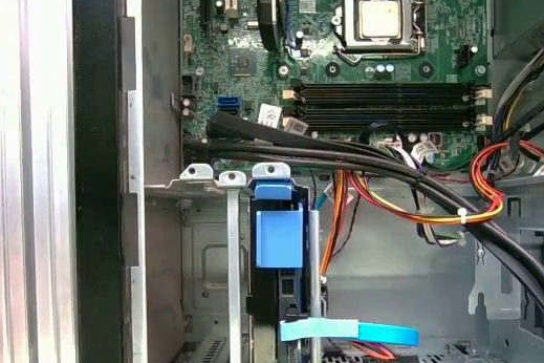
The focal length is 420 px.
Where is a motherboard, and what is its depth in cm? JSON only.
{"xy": [369, 52], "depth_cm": 32.8}
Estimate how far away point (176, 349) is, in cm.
29.8
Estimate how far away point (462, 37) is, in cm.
33.1
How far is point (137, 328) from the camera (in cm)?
18.0
